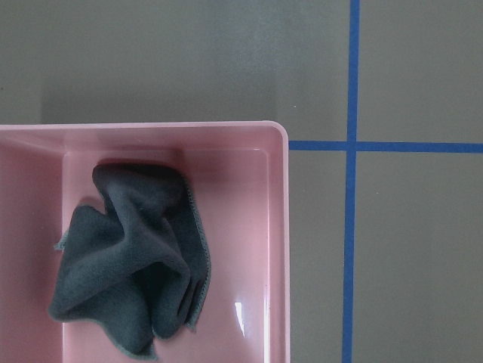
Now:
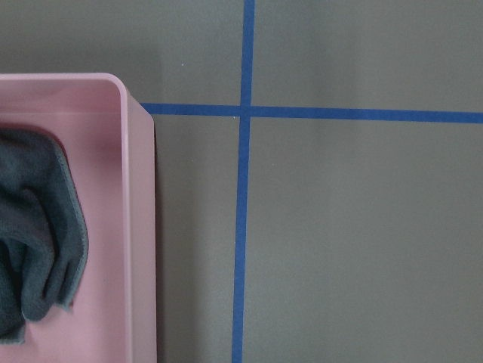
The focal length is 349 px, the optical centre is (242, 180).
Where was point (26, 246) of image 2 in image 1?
[160, 269]
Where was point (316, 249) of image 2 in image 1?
[420, 271]
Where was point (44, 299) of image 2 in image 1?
[177, 317]
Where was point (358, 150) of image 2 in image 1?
[454, 179]
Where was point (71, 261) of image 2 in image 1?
[198, 282]
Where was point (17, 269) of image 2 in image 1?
[150, 290]
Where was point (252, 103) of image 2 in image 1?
[357, 139]
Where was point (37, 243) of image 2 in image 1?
[178, 266]
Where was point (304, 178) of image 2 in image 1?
[406, 205]
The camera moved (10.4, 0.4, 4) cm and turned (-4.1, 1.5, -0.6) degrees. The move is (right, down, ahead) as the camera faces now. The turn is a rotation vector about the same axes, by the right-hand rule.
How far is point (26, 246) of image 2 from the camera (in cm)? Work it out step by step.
Same point in image 1: (160, 269)
Lens distortion: small
Corrected for the turn = (160, 269) rotated by (4.1, -1.5, 0.6) degrees = (151, 242)
Parallax in x = 151 − 26 = 125 px
Pixels from centre = 151 − 242 = -91 px
Depth = (focal length × move right − pixels from centre × move ahead) / parallax = (349 × 10.4 − (-91) × 4) / 125 = (3629.6 − (-364)) / 125 = 3993.6 / 125 = 31.9 cm
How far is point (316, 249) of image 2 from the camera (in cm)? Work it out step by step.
Same point in image 1: (420, 271)
Lens distortion: small
Corrected for the turn = (420, 271) rotated by (4.1, -1.5, 0.6) degrees = (405, 246)
Parallax in x = 405 − 316 = 89 px
Pixels from centre = 405 − 242 = 163 px
Depth = (focal length × move right − pixels from centre × move ahead) / parallax = (349 × 10.4 − 163 × 4) / 89 = (3629.6 − 652) / 89 = 2977.6 / 89 = 33.5 cm
